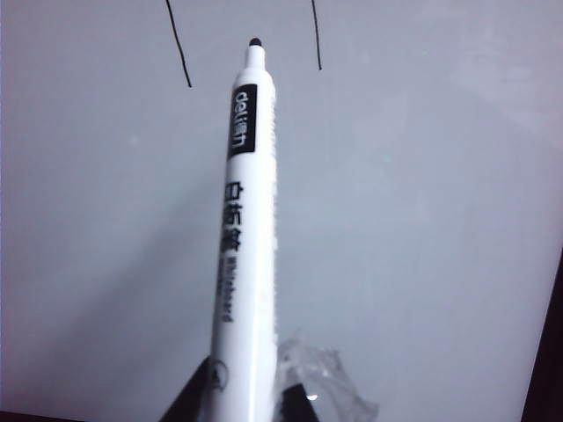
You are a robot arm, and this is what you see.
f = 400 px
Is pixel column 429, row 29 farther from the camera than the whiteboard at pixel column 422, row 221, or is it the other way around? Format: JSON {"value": "whiteboard at pixel column 422, row 221"}
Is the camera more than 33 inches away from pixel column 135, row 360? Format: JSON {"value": false}
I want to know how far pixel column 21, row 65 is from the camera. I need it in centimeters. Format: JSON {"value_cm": 34.5}
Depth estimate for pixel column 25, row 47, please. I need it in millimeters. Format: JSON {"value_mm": 338}
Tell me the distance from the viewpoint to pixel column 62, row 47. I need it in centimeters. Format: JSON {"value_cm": 33.4}
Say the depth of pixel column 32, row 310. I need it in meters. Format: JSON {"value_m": 0.504}
